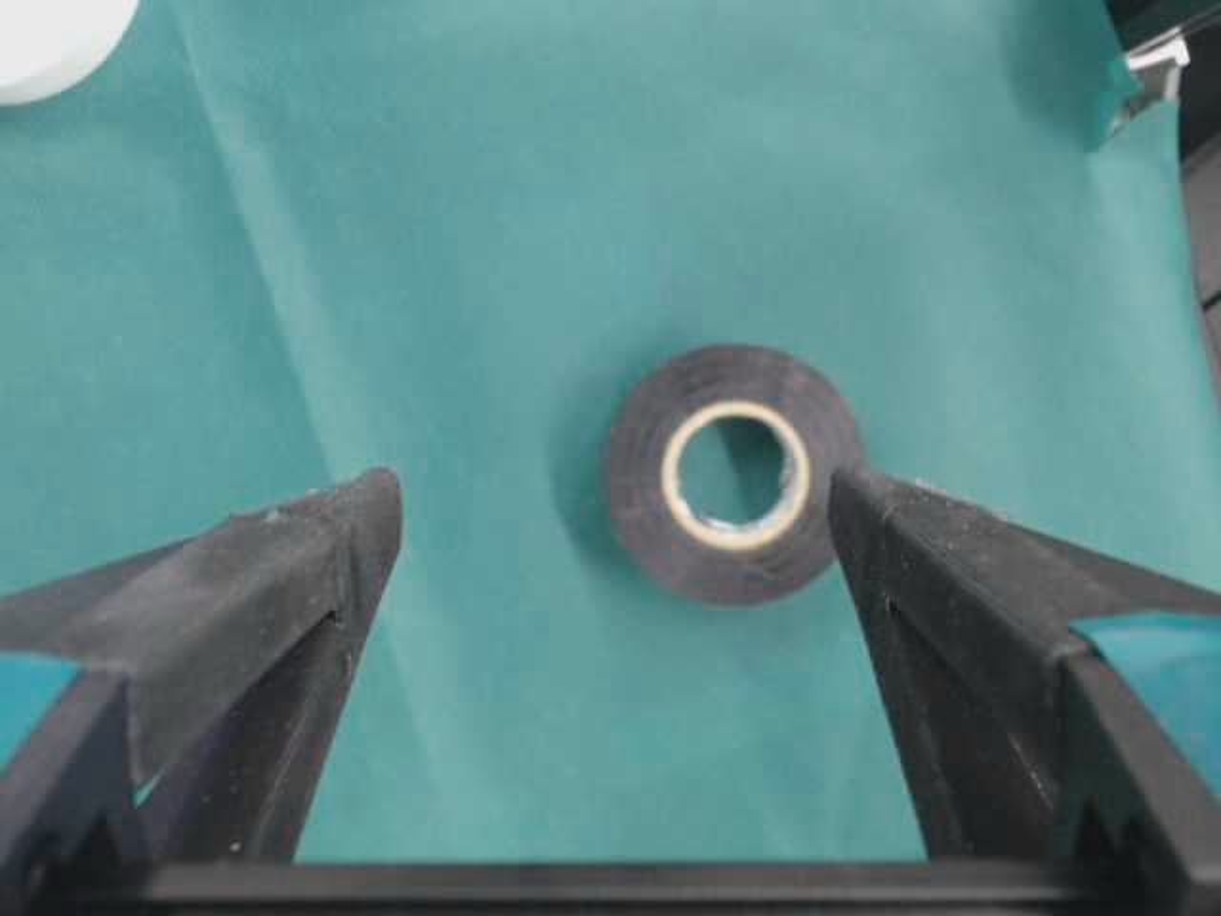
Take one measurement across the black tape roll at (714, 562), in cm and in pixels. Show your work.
Actual size: about 6.5 cm
Edges: (692, 596), (763, 348)
Apparent size = sqrt((763 - 692)^2 + (596 - 348)^2) = 258 px
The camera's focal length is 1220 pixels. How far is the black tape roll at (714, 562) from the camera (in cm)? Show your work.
Distance = focal length * actual size / apparent size = 1220 * 6.5 / 258 = 30.7 cm
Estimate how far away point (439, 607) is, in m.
0.325
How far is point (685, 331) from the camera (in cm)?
32.1
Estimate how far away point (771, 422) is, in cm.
30.4
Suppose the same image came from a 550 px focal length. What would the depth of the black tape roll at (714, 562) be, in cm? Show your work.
Distance = focal length * actual size / apparent size = 550 * 6.5 / 258 = 13.9 cm
